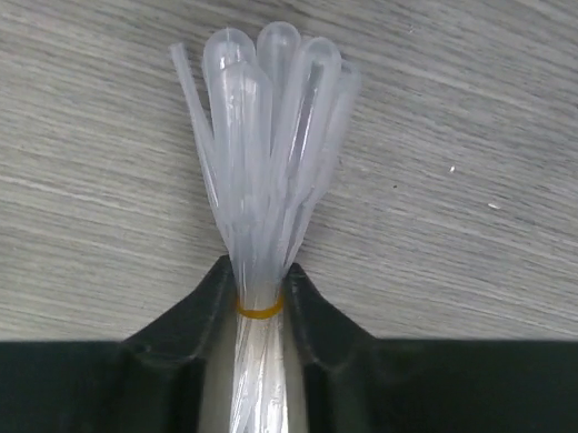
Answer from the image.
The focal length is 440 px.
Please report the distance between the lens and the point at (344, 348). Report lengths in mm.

75 mm

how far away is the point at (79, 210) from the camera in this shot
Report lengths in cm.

14.0 cm

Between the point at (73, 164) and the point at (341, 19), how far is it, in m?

0.091 m

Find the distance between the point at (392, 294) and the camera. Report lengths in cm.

16.5 cm

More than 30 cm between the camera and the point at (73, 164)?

no

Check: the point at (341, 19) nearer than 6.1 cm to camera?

no

